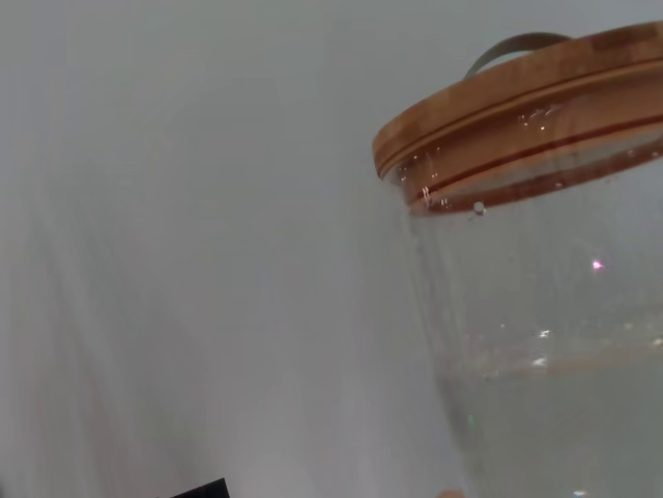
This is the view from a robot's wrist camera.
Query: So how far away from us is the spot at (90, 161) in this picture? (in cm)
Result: approx. 42.2 cm
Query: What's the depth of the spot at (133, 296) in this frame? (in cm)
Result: approx. 40.6 cm
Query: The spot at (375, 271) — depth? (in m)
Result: approx. 0.341 m
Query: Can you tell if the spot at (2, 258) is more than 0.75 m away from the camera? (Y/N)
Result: N
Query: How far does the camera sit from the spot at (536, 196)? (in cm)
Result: approx. 24.1 cm
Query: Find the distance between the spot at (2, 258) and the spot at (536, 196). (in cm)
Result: approx. 38.5 cm
